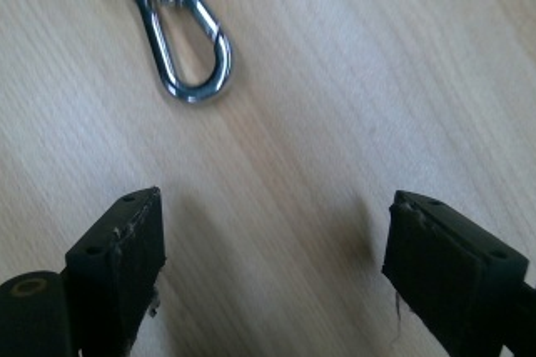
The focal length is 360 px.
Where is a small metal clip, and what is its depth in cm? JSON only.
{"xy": [192, 94], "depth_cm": 11.2}
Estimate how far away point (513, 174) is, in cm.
11.4
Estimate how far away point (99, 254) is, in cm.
6.3
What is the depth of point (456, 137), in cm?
11.4
